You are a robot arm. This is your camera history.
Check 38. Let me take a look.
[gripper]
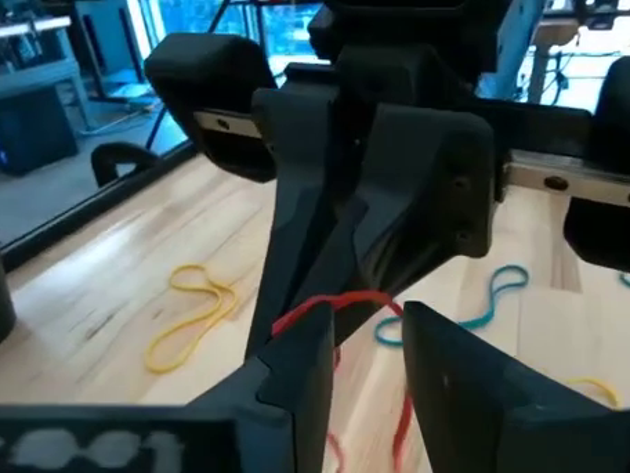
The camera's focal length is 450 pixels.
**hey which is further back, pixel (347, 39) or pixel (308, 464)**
Farther: pixel (347, 39)

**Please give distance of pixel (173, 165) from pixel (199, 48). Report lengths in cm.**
Around 48.2 cm.

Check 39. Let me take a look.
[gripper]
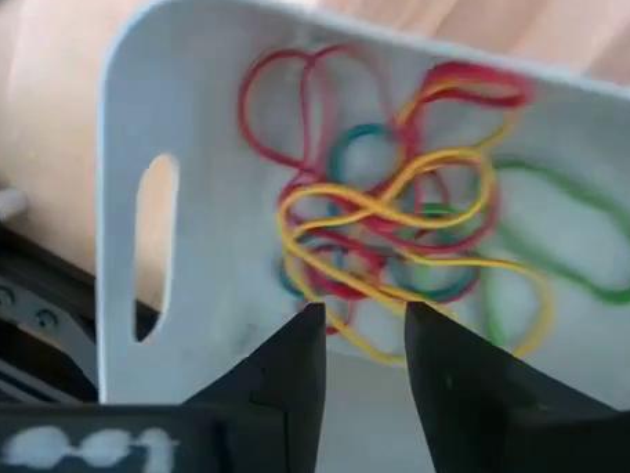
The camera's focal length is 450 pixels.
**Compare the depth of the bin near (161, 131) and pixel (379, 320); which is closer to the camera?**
Looks like the bin near (161, 131).

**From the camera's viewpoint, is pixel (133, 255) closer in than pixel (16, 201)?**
yes

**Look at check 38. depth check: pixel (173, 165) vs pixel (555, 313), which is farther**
The more distant is pixel (173, 165).

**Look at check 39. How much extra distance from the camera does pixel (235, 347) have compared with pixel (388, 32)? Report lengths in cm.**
Roughly 4.2 cm farther from the camera.

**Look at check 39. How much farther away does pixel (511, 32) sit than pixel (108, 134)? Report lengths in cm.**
4.9 cm, approximately.

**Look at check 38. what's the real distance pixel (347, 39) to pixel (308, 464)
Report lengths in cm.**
They're about 12.0 cm apart.

